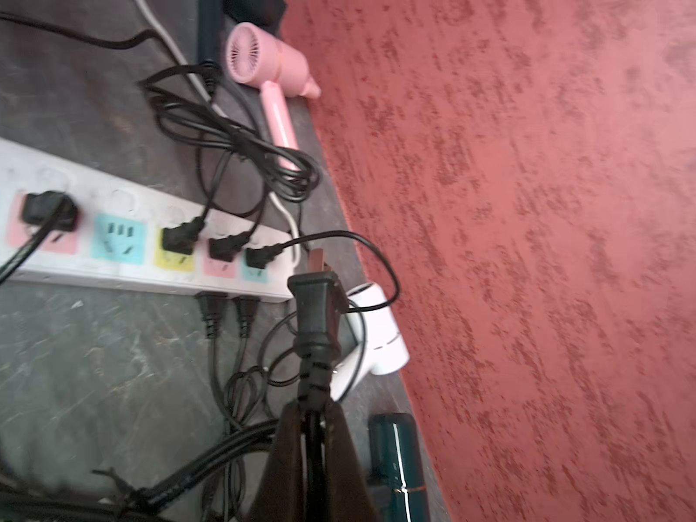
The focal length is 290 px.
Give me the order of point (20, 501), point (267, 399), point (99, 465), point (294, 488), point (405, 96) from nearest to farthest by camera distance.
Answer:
point (294, 488), point (20, 501), point (99, 465), point (267, 399), point (405, 96)

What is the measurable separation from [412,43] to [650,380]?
542mm

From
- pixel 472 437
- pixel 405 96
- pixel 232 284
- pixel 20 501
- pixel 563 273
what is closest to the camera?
pixel 20 501

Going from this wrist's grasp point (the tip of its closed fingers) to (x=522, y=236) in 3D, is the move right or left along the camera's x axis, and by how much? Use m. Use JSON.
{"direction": "right", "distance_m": 0.257}

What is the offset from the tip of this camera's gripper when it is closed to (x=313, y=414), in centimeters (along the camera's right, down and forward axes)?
(0.0, -0.6, -0.8)

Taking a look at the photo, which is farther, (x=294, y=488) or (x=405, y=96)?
(x=405, y=96)

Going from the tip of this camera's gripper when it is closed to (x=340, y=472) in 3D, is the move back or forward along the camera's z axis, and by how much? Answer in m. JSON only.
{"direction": "back", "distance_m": 0.028}

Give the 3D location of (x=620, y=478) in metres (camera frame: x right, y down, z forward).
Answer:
(0.376, 0.283, 0.463)

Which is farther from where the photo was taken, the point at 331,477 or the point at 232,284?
the point at 232,284

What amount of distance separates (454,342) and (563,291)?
0.560 feet

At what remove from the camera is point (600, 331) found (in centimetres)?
43.5

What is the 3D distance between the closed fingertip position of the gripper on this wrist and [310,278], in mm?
45

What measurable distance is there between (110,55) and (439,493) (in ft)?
2.574

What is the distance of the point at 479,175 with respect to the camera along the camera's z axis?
1.514 feet

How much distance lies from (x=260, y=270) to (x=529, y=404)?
462 mm

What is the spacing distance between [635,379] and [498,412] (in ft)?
0.583

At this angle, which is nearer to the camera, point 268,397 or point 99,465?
point 99,465

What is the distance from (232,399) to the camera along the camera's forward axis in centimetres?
27.2

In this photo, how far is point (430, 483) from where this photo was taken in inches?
21.94

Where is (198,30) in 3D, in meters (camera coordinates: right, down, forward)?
(-0.186, -0.267, 0.339)

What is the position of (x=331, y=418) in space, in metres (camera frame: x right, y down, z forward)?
(-0.005, 0.042, 0.085)

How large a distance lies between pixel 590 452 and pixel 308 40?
2.573ft

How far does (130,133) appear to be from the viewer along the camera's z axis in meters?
0.257

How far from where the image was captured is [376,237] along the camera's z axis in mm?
562

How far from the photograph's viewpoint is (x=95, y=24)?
25.4 cm

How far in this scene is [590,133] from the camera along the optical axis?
1.301 feet

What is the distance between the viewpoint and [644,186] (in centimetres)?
38.5
